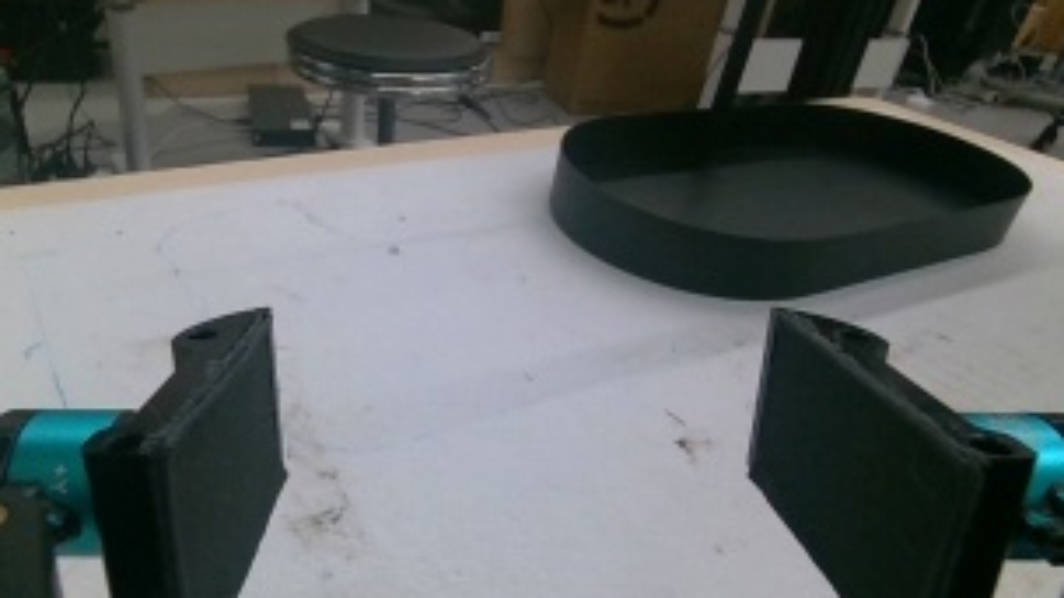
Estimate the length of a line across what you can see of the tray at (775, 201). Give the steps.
Physical span ≈ 24.7 cm
Edge pixels: (551, 202), (1020, 202)
Apparent span = 1020 - 551 = 469 px
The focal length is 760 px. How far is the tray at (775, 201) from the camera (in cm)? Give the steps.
Distance from the camera = focal length · physical span / apparent span = 760 · 24.7 / 469 = 40.0 cm
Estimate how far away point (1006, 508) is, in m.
0.068
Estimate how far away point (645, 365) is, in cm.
28.6
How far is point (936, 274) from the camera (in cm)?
37.7
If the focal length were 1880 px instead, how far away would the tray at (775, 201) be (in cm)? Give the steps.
Distance from the camera = focal length · physical span / apparent span = 1880 · 24.7 / 469 = 99.0 cm
